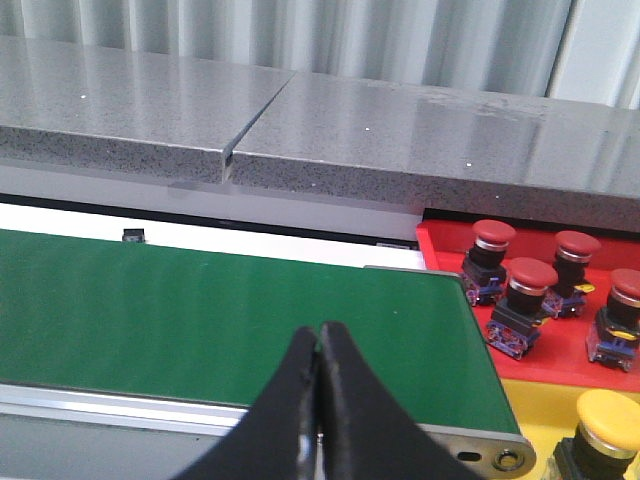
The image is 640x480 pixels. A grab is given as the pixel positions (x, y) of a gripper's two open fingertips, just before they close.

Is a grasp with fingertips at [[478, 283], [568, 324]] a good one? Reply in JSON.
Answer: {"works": true}

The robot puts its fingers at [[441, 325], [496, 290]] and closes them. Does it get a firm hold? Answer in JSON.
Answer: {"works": false, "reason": "finger_hits_object"}

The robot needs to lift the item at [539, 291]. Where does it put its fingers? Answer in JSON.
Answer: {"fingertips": [[483, 293], [564, 313]]}

